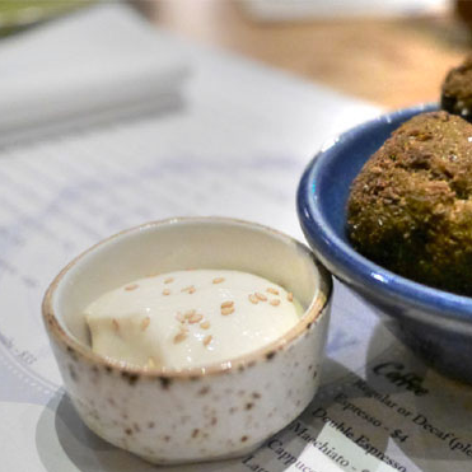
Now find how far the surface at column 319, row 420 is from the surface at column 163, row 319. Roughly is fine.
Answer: 2 inches.
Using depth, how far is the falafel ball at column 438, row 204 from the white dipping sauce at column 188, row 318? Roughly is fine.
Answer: 3 inches.
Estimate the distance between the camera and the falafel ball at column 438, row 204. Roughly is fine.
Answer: 11 inches.
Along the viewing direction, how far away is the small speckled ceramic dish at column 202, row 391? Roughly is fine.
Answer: 10 inches.
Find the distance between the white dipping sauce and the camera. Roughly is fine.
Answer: 11 inches.
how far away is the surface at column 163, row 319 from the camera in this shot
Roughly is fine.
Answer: 11 inches.
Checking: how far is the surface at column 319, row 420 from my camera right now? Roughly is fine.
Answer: 12 inches.
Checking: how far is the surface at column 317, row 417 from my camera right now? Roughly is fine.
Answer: 12 inches.
